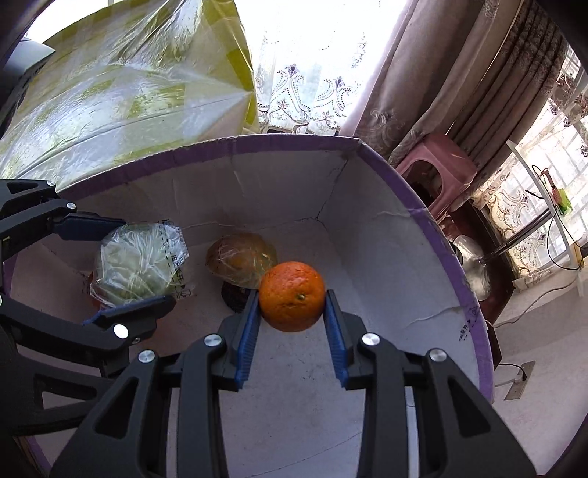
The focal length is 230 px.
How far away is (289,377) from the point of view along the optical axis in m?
0.176

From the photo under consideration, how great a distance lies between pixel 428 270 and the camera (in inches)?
5.92

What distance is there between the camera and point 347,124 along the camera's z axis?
96.7 centimetres

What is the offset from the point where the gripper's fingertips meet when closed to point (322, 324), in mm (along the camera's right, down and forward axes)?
(26, 42, 74)

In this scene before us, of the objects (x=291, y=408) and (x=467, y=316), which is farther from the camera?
(x=291, y=408)

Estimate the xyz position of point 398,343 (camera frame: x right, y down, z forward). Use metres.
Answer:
(0.101, 0.097, 0.185)

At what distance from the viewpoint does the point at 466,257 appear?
105.6 cm

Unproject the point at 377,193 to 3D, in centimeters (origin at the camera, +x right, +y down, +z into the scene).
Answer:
(6.9, -4.0, 17.5)

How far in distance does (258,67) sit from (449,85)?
72.7cm

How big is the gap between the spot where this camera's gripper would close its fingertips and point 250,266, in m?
0.062

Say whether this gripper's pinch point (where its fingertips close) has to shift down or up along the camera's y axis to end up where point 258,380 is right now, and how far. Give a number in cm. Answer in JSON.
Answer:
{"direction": "down", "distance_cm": 8.4}

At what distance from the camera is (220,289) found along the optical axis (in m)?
0.201

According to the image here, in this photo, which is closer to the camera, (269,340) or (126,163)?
(126,163)

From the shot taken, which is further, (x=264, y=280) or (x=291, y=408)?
(x=291, y=408)

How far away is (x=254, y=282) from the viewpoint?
180mm

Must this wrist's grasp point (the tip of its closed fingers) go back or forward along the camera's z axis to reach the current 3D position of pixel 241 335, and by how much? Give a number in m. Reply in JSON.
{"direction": "back", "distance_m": 0.047}

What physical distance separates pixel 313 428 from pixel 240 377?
0.155 meters

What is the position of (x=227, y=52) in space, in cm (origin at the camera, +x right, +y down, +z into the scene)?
(-6.6, -18.9, 15.9)

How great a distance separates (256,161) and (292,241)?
0.346 feet

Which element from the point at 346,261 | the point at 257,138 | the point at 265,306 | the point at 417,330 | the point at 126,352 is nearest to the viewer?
the point at 126,352

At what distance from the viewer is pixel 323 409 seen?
16.5 cm

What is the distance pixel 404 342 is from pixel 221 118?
9.80 inches

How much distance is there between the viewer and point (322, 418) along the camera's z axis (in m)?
0.160

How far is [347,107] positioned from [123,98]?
97.2 cm

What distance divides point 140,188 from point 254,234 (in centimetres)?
10.0

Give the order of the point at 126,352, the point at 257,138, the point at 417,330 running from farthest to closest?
the point at 417,330
the point at 257,138
the point at 126,352

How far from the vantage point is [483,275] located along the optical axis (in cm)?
100.3
